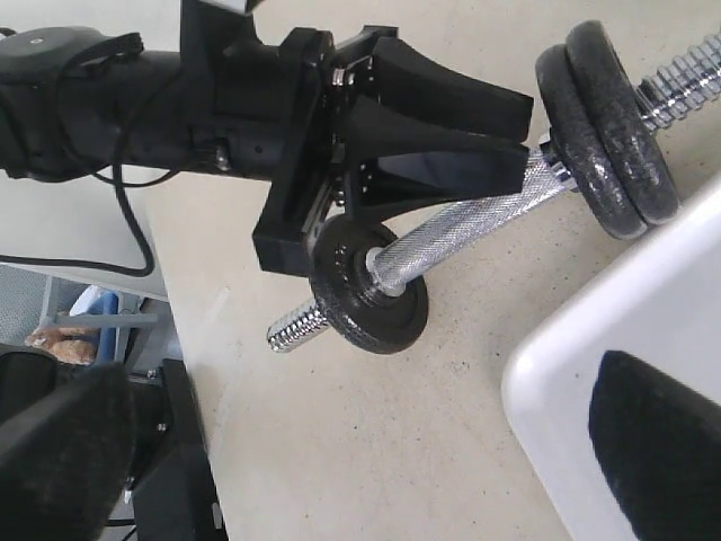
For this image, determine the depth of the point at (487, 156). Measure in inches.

roughly 7.6 in

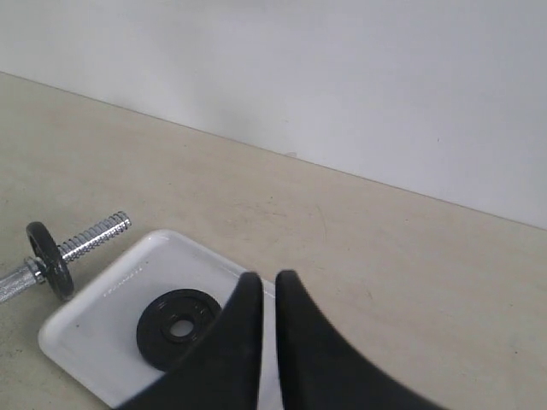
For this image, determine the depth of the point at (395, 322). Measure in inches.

roughly 18.9 in

